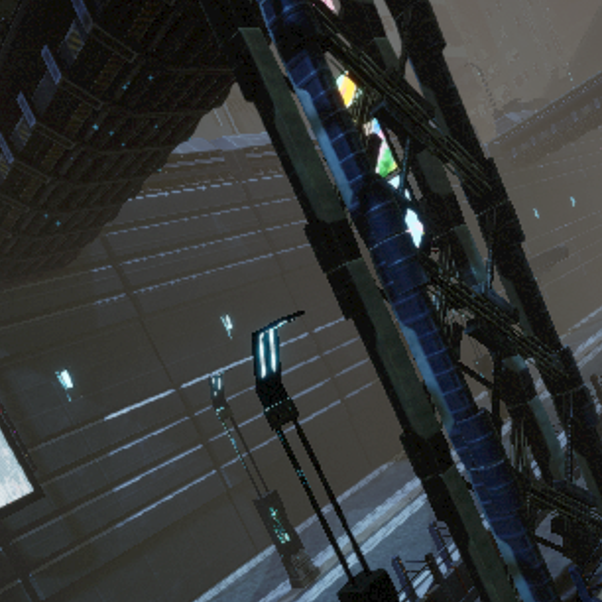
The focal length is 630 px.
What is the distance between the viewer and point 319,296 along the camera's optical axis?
25405 mm

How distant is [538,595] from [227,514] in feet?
46.1

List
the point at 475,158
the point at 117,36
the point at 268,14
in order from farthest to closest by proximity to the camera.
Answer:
1. the point at 117,36
2. the point at 475,158
3. the point at 268,14

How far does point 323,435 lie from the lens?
23116 millimetres

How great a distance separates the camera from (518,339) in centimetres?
841

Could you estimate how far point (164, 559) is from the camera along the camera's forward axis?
18232 mm

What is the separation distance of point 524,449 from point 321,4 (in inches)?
289

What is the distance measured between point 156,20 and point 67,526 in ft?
41.5

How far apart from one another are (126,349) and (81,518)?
5.14 m

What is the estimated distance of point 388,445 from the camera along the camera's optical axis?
2483 centimetres

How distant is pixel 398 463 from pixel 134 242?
11841 millimetres

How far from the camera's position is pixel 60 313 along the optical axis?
1909 centimetres

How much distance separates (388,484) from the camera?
67.9 feet

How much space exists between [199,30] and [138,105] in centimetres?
217

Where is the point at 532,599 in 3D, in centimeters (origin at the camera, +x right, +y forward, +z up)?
(297, 727, -384)

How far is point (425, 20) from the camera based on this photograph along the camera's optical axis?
9.42 metres

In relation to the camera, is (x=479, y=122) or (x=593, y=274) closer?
(x=593, y=274)

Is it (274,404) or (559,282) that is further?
(559,282)

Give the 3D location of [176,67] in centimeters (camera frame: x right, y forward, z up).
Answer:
(-179, 1096, 348)

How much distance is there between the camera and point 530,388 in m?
9.67

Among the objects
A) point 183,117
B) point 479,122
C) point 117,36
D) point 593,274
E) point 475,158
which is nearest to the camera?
point 475,158

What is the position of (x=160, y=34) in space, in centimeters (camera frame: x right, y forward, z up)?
(-189, 1037, 373)

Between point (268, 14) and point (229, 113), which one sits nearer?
point (268, 14)
